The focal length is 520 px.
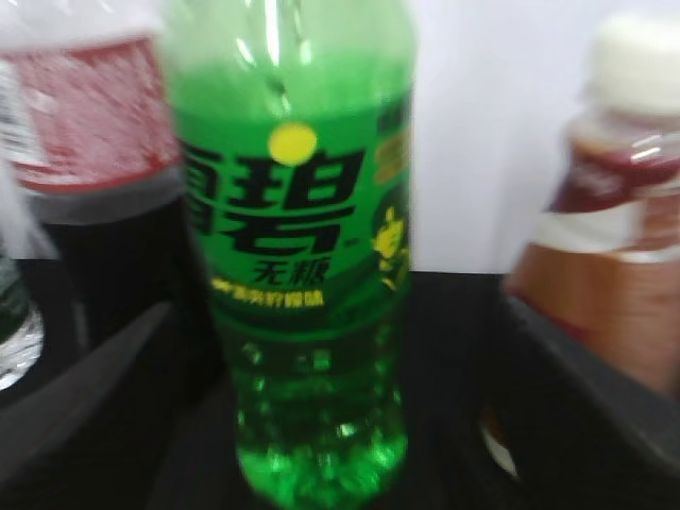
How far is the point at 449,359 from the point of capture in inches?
10.51

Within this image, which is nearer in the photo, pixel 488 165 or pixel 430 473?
pixel 430 473

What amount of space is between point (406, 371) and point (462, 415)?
36mm

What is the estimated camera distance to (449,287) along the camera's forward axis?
316 millimetres

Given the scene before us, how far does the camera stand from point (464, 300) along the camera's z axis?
305mm

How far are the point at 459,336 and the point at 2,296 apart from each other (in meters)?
0.229

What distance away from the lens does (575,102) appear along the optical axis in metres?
0.271

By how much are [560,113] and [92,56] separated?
22.2 centimetres

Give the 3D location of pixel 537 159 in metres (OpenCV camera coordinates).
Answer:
(0.108, -0.042, 0.291)

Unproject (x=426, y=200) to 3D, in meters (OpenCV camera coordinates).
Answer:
(0.050, -0.021, 0.311)

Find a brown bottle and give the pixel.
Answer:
(627, 244)

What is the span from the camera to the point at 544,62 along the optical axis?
0.860ft

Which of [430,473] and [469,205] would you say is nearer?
[430,473]

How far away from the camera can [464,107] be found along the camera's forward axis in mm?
277

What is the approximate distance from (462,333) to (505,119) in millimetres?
117

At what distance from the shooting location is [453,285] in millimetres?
318

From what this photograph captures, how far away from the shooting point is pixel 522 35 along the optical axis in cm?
25.6
